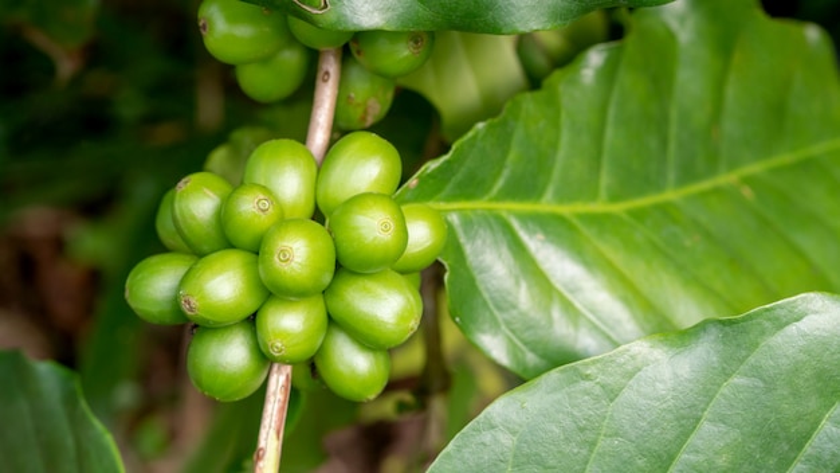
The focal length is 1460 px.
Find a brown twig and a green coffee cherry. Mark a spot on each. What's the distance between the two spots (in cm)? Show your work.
Brown twig: pixel (324, 102), depth ≈ 23.0 cm
Green coffee cherry: pixel (375, 307), depth ≈ 21.3 cm
Offset across the image ≈ 3.2 cm
Depth offset = 23.0 − 21.3 = 1.7 cm
Distance = √(offset across the image² + depth offset²) = √(3.2² + 1.7²) = 3.6 cm
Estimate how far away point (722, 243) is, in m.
0.257
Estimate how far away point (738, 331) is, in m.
0.216
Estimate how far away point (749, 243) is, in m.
0.260
